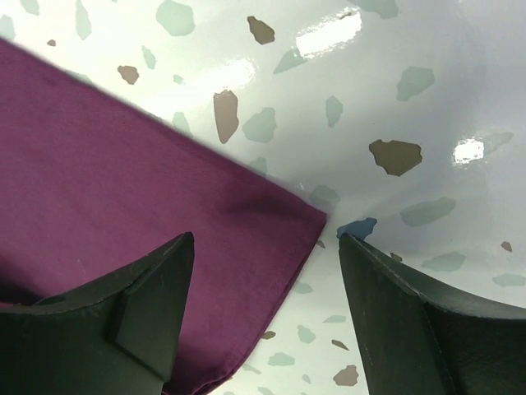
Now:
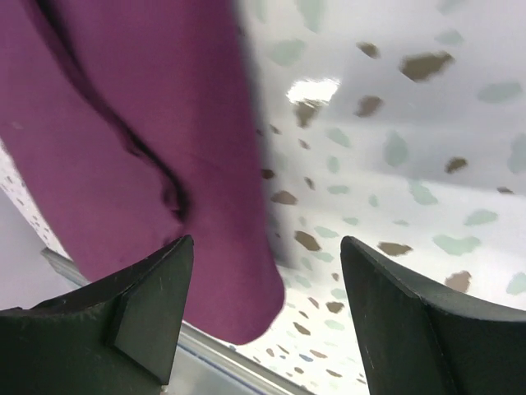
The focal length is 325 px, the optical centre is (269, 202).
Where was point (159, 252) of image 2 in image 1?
on the gripper
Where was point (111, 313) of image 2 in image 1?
on the gripper
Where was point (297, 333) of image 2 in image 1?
out of view
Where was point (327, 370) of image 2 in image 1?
out of view
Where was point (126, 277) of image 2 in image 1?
on the gripper
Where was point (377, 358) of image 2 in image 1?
on the gripper
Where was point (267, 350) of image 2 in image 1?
out of view
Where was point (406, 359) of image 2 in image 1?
on the gripper
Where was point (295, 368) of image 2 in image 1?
out of view
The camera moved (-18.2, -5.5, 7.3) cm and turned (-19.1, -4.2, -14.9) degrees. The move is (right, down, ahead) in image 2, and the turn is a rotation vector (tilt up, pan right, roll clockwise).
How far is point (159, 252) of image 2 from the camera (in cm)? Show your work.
Match in image 1: it moves with the camera, so can't triangulate
Depth by eye ≈ 11.6 cm
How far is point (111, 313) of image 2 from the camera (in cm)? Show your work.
Match in image 1: it moves with the camera, so can't triangulate
Depth by eye ≈ 7.2 cm
